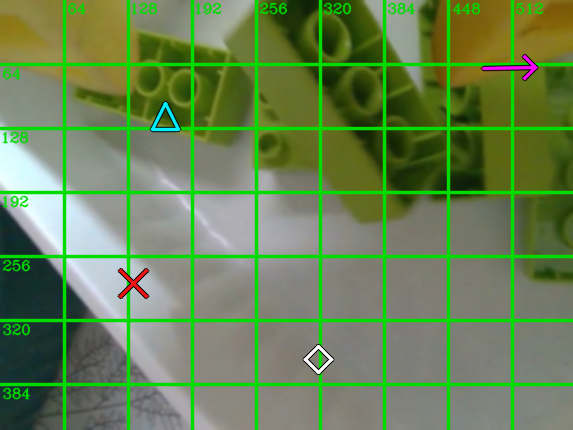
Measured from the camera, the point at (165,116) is 15.9 centimetres away.
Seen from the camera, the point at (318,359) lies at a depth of 15.6 centimetres.
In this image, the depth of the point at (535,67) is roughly 10.7 centimetres.
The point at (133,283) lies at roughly 13.0 centimetres from the camera.
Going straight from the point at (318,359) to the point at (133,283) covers 7.1 centimetres.
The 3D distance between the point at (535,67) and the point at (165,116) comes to 11.9 centimetres.
